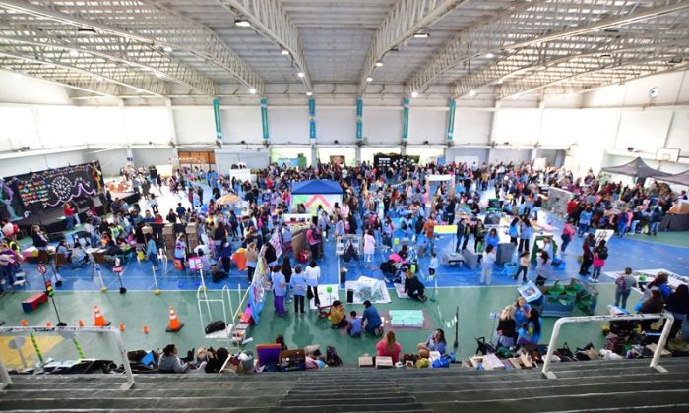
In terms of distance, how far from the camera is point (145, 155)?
32656 millimetres

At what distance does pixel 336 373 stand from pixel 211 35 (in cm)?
1690

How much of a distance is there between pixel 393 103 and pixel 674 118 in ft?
67.9

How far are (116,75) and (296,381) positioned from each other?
28.9 metres

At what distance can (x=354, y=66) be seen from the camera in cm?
2364

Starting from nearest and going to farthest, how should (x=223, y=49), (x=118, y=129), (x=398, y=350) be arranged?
(x=398, y=350)
(x=223, y=49)
(x=118, y=129)

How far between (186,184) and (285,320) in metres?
22.2

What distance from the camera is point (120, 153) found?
105ft

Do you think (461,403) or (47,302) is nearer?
(461,403)

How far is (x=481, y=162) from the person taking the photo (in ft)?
110

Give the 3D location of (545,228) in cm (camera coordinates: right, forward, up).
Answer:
(925, 1421, -102)

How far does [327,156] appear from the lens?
113ft

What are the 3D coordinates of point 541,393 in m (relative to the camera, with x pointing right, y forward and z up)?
(1.95, 3.05, -1.85)

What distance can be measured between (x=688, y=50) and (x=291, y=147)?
92.4ft

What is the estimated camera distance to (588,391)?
2.98 m

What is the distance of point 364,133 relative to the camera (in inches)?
1231

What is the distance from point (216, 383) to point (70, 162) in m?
34.4

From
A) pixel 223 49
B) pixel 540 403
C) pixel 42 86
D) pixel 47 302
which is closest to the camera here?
pixel 540 403

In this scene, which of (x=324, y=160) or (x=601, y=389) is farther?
(x=324, y=160)

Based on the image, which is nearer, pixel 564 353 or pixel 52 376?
pixel 52 376

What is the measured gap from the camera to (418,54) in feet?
65.2

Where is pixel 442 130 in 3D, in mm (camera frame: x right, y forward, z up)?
(10001, 31594, 7789)

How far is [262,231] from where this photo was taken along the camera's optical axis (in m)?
12.7
